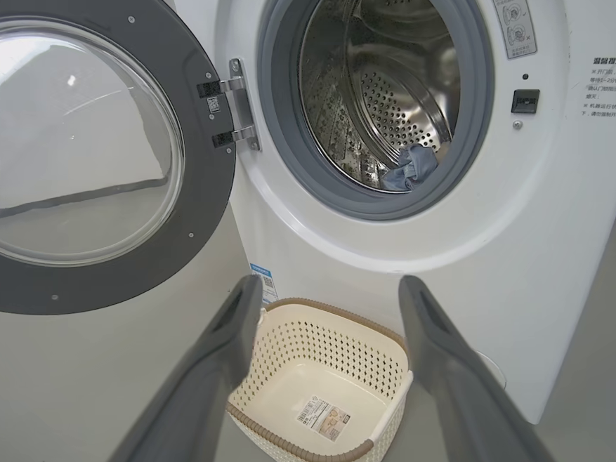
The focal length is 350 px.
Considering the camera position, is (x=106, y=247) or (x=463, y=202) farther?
(x=106, y=247)

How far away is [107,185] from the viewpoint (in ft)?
1.444

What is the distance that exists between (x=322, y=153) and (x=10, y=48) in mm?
391

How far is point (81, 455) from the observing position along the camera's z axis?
0.555 metres

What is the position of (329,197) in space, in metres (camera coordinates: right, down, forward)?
(0.032, -0.049, 0.516)

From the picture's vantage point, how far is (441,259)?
0.432 meters

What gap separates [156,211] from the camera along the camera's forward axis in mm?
490

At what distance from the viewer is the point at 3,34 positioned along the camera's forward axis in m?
0.343

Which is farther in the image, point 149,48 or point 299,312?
point 299,312

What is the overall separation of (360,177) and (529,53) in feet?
1.094

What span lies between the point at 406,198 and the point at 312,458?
0.312m

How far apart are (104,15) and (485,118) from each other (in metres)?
0.422

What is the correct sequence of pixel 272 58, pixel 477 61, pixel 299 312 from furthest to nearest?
pixel 299 312
pixel 272 58
pixel 477 61

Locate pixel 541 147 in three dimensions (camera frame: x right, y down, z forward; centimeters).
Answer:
(21.4, -7.6, 30.9)

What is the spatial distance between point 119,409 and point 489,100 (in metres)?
0.739

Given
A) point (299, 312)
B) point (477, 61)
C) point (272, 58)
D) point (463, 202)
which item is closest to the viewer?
point (477, 61)

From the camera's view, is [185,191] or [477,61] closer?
[477,61]

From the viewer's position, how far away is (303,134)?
53.6cm

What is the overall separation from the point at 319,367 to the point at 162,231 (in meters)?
0.350

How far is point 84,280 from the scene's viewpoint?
0.472 meters

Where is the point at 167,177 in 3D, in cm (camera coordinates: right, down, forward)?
(-19.2, -7.3, 48.0)

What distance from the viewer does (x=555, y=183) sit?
30.3cm

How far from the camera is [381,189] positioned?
53.7 centimetres
